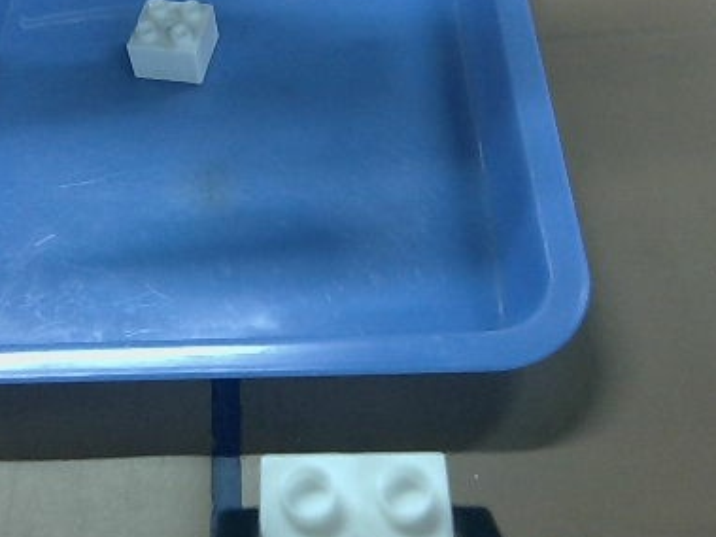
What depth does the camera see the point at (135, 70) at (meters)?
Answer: 0.389 meters.
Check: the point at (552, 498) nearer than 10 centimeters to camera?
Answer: No.
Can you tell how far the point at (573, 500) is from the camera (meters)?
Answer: 0.285 meters.
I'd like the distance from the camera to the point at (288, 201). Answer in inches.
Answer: 13.8 inches.
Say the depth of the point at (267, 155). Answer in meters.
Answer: 0.365 meters.
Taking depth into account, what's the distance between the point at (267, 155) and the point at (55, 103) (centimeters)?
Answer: 10.4 centimeters.
